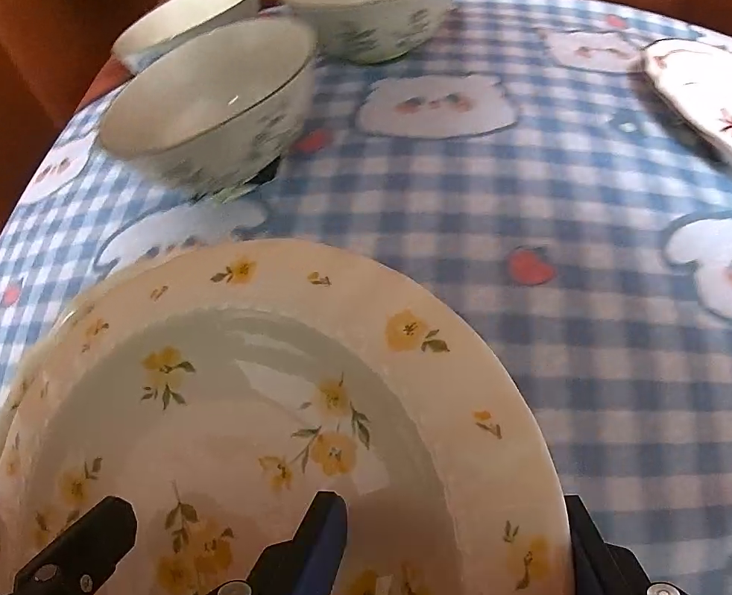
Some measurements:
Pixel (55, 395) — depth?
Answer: about 138 millimetres
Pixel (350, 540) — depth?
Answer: about 112 millimetres
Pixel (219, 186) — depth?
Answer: about 230 millimetres
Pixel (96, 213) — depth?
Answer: about 290 millimetres
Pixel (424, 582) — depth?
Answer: about 92 millimetres
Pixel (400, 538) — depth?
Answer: about 103 millimetres
